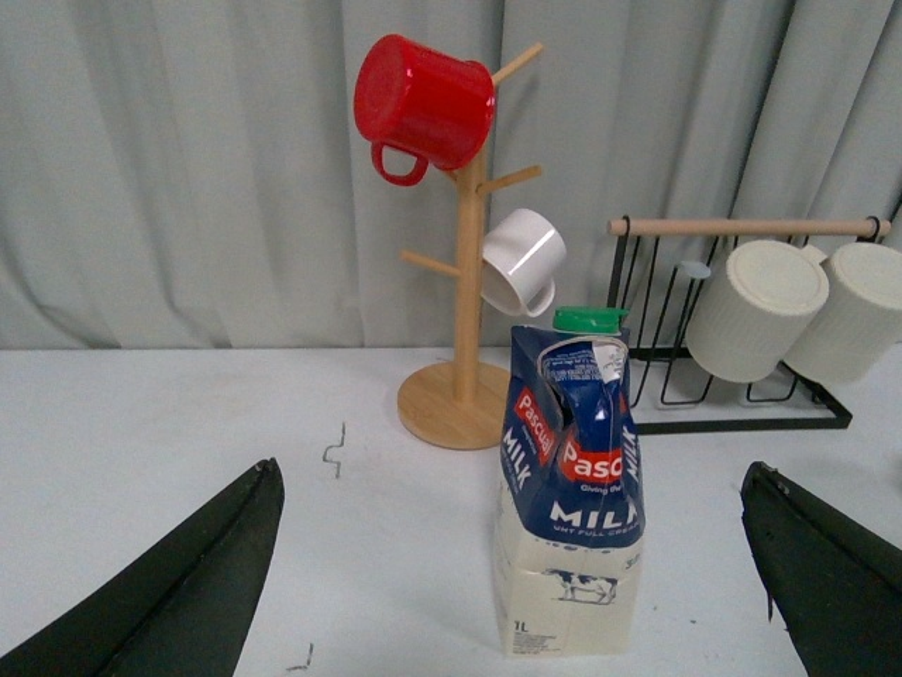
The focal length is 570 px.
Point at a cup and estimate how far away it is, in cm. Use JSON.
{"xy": [424, 102], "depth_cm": 33.9}
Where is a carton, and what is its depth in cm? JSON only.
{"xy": [571, 514], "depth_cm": 24.7}
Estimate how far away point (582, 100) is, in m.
0.46
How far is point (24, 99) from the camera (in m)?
0.44
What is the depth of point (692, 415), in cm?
52.5
